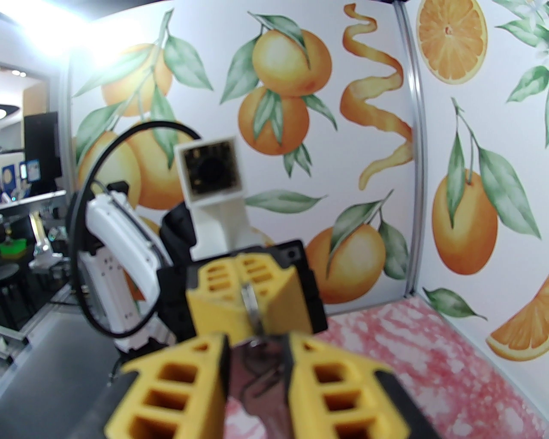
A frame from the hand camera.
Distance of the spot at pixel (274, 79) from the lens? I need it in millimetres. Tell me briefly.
The camera is separated from the spot at pixel (274, 79) by 684 mm.

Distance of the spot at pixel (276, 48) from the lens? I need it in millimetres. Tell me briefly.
The camera is separated from the spot at pixel (276, 48) by 666 mm.

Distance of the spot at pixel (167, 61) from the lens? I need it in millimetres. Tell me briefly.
The camera is separated from the spot at pixel (167, 61) by 653 mm.

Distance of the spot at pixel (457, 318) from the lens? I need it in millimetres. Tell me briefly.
The camera is separated from the spot at pixel (457, 318) by 583 mm.

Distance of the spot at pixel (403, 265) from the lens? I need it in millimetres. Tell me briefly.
The camera is separated from the spot at pixel (403, 265) by 826 mm.

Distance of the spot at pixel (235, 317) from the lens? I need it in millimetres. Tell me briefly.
The camera is separated from the spot at pixel (235, 317) by 101 mm.

